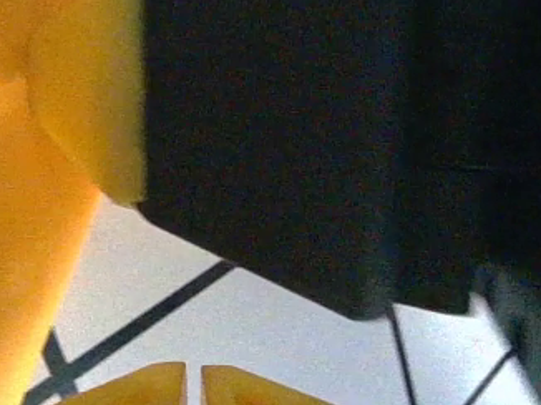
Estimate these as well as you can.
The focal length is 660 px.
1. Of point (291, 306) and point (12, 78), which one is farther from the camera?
Point (291, 306).
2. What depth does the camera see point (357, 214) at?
85 mm.
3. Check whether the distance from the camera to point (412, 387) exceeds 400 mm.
No.
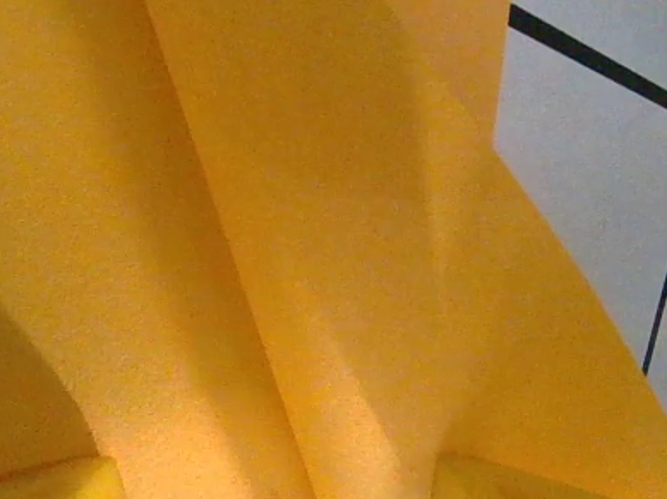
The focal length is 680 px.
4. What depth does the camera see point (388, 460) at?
101 mm.
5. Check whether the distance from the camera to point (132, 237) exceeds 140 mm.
No.
